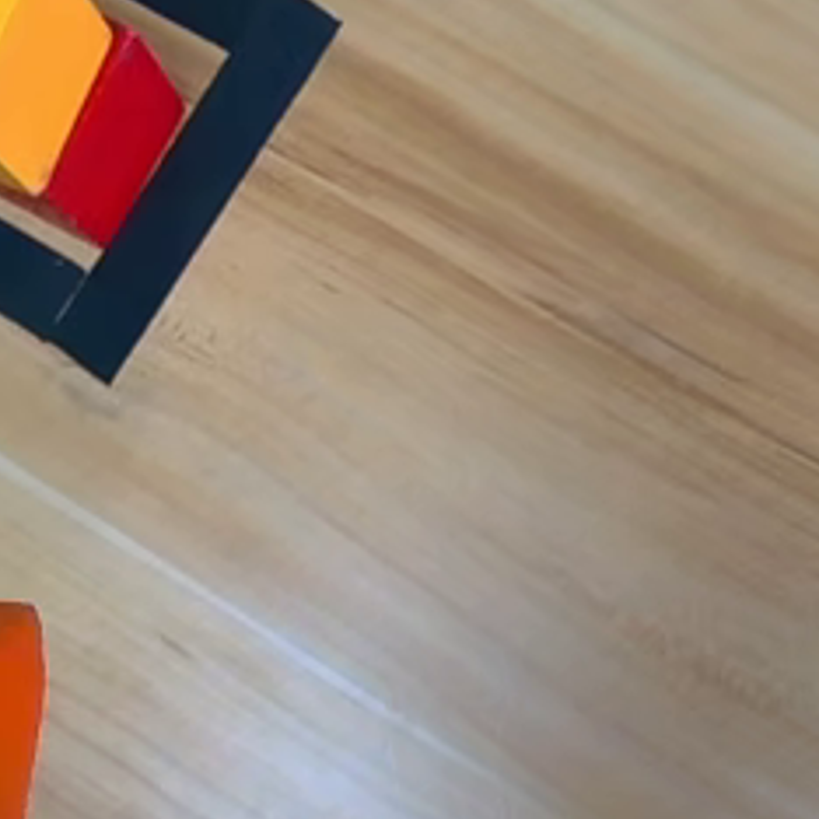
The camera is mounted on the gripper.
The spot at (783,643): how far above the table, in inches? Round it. 0
